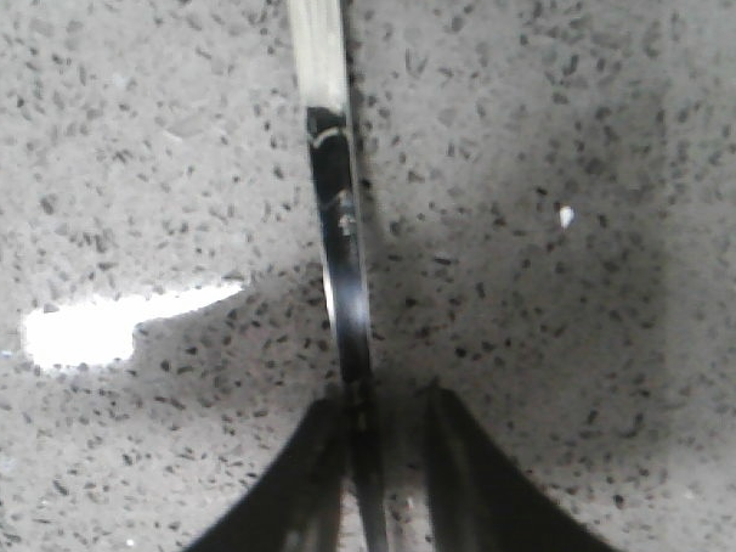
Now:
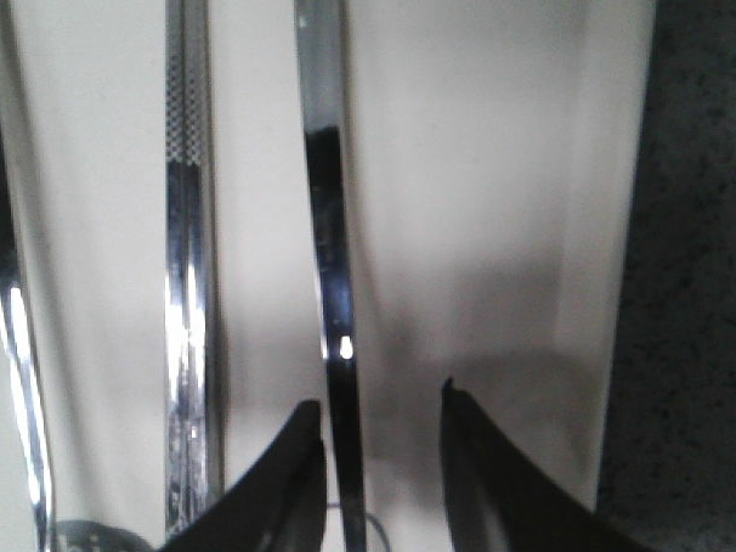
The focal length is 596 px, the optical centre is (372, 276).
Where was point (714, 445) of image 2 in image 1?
out of view
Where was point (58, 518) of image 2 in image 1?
out of view
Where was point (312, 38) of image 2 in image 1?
out of view
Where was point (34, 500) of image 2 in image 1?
out of view
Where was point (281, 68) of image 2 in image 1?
out of view
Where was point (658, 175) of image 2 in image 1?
out of view
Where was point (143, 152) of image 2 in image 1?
out of view
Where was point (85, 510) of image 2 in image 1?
out of view
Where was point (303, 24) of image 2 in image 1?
out of view
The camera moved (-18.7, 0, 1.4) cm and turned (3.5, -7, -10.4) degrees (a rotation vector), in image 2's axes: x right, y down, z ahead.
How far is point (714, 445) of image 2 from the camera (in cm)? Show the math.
Same point in image 1: out of view, so can't triangulate
Estimated depth ~ 12.5 cm
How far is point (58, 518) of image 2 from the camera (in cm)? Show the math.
Same point in image 1: out of view, so can't triangulate
Estimated depth ~ 15.0 cm
